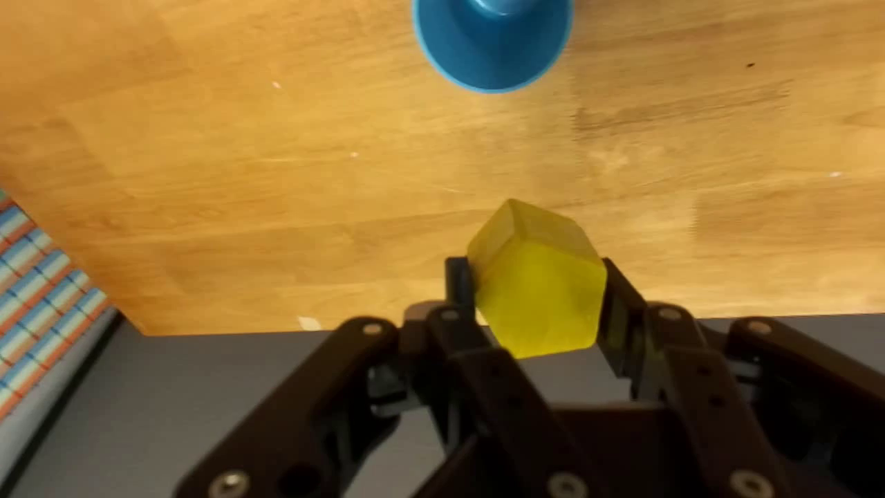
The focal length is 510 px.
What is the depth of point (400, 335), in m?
0.122
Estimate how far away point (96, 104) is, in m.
0.454
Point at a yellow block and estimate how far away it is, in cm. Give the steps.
Location: (543, 298)
Opposite edges: (474, 286), (604, 265)
Size in pixels = √((604 - 474)² + (286 - 265)²) = 132 px
Actual size ≈ 3.8 cm
Depth = focal length × actual size / size in pixels = 510 × 3.8 / 132 = 14.7 cm
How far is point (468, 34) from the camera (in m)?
0.298
